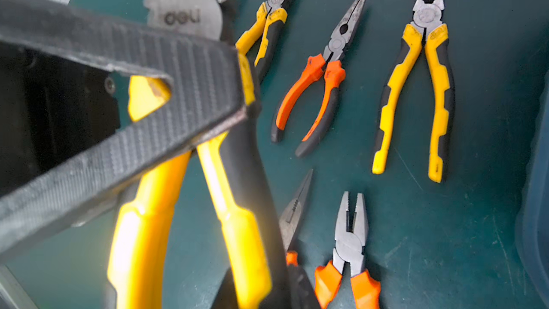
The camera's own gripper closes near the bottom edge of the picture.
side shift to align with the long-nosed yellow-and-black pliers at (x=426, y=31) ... Right: 13.5cm
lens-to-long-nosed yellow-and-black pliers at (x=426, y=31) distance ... 24.3cm
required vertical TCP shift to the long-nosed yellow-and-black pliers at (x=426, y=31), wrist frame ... Up: 4.4cm
